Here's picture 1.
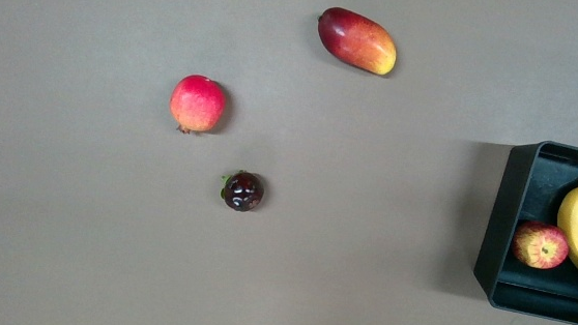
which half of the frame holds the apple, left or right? right
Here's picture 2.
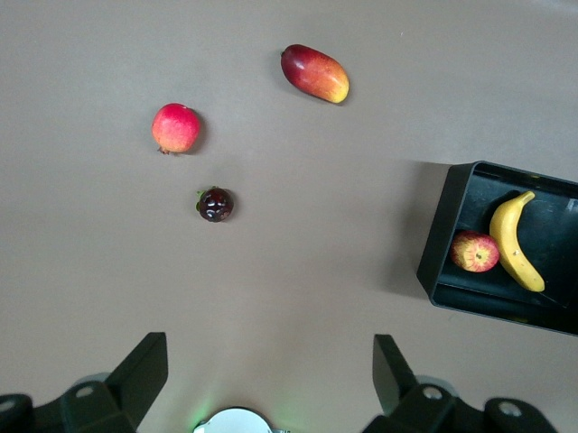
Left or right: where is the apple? right
